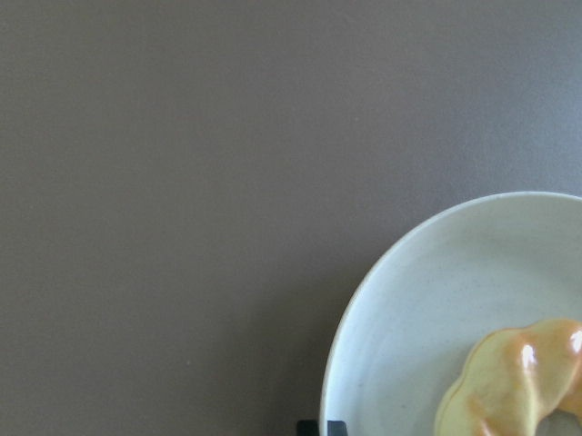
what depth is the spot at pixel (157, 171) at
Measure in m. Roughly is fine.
0.17 meters
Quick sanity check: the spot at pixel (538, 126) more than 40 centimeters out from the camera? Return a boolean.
False
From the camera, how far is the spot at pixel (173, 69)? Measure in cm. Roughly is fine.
18 centimeters
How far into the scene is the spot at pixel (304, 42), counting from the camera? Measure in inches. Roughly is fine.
8 inches
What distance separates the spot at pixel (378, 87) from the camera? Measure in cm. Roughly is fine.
19 centimeters
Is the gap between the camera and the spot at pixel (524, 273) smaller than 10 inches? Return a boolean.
True
